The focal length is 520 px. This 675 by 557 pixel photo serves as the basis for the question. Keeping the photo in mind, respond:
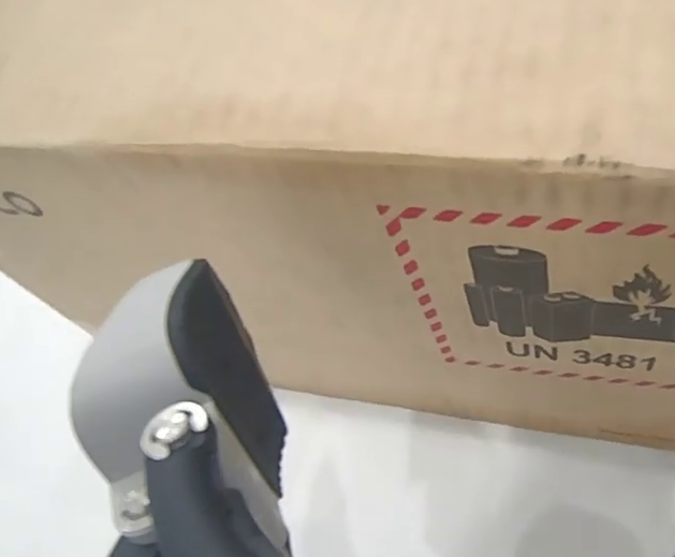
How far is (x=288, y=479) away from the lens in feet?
0.807

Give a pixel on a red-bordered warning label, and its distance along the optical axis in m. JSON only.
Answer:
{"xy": [600, 295], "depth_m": 0.108}

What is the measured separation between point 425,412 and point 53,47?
18.9cm

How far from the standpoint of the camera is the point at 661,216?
0.081 m

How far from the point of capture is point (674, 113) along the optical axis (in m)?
0.075

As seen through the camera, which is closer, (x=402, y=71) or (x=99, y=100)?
(x=402, y=71)

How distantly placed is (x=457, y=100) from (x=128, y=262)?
0.119 m

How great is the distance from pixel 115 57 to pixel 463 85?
0.081m

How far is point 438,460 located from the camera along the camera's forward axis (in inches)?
8.80

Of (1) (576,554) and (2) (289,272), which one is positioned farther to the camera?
(1) (576,554)

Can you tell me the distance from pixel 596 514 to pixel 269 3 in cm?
20.5

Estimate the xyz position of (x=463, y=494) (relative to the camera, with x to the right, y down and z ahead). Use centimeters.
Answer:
(5.2, 9.2, 21.2)

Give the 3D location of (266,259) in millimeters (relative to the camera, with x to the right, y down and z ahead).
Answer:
(-18, -5, 145)

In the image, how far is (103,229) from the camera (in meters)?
0.156

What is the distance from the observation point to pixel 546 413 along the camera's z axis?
192mm

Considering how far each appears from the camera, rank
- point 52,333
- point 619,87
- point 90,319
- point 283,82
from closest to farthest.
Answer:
point 619,87, point 283,82, point 90,319, point 52,333

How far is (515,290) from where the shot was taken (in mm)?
118

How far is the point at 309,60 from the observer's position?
0.351 ft
